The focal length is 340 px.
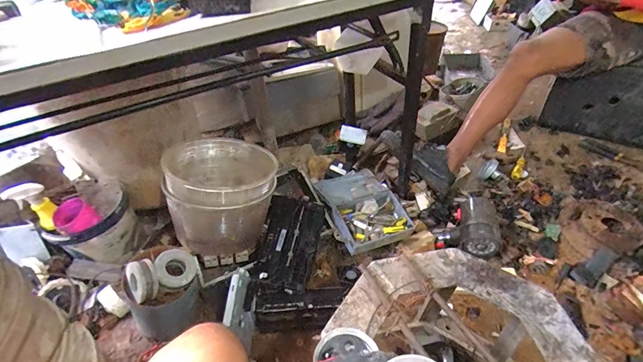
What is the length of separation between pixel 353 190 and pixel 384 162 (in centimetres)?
28.8

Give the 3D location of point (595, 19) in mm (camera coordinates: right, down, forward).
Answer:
(944, -556, 1187)

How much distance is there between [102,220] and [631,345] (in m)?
1.36

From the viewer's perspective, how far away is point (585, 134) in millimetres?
1354

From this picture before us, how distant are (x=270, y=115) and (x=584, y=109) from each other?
1.22 meters

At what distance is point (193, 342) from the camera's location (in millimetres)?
401

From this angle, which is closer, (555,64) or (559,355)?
(559,355)

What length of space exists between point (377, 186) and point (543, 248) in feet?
1.68

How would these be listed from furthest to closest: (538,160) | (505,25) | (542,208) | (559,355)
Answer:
1. (505,25)
2. (538,160)
3. (542,208)
4. (559,355)

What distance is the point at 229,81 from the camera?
0.76 m

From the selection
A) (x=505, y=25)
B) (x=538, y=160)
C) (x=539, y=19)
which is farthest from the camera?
(x=505, y=25)

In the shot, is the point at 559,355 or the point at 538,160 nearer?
the point at 559,355

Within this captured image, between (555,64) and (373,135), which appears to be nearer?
(555,64)

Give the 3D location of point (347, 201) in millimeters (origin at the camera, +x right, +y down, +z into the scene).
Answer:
(80, 62, 1049)

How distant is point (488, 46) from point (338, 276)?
1.88 metres

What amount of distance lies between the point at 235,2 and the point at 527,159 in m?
1.18

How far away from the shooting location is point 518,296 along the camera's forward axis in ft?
1.89

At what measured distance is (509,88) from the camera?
117.2cm

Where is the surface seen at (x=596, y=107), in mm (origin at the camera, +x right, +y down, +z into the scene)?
(1036, -277, 1297)

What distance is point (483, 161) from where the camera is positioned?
130.5cm

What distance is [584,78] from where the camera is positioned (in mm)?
1276

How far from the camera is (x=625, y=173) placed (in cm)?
119.6

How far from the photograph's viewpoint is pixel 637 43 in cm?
114.4
